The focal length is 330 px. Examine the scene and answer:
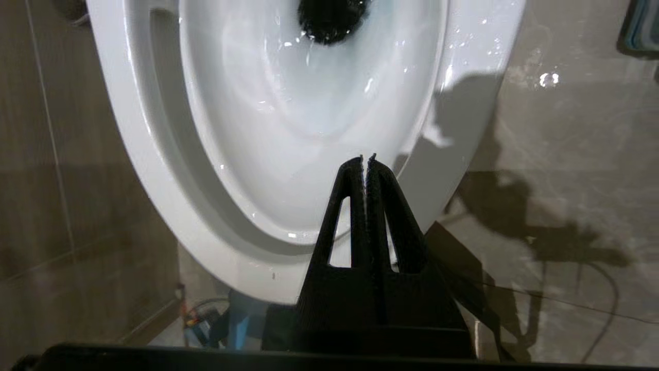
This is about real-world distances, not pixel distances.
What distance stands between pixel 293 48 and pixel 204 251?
26.2 centimetres

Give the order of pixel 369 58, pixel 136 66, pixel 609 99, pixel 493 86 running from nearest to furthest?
pixel 493 86, pixel 136 66, pixel 369 58, pixel 609 99

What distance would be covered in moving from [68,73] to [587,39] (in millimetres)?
904

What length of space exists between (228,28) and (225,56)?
0.108 feet

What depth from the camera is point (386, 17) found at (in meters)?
0.339

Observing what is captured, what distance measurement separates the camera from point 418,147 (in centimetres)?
27.3

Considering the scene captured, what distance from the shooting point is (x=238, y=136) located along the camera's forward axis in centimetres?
40.5

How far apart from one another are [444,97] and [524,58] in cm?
43.9

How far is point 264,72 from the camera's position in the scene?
41.9 cm

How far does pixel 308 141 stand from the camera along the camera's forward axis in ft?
1.356

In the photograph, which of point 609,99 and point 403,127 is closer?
point 403,127

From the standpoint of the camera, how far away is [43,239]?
60.1 cm

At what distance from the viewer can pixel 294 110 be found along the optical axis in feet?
1.387

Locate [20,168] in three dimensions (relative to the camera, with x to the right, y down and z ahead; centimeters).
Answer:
(-52.2, -3.2, 54.8)

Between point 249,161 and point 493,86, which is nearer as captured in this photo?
point 493,86

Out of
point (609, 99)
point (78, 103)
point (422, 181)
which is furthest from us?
point (78, 103)

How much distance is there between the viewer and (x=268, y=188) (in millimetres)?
397

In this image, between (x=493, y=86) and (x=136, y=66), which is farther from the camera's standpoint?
(x=136, y=66)

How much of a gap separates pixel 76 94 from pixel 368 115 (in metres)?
0.586

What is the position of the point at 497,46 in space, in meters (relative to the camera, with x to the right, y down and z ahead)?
(0.115, -0.098, 0.228)

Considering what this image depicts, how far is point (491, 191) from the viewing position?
68.1 cm

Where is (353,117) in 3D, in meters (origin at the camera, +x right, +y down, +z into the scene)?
(0.025, -0.082, 0.390)

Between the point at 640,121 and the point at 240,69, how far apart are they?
644 mm
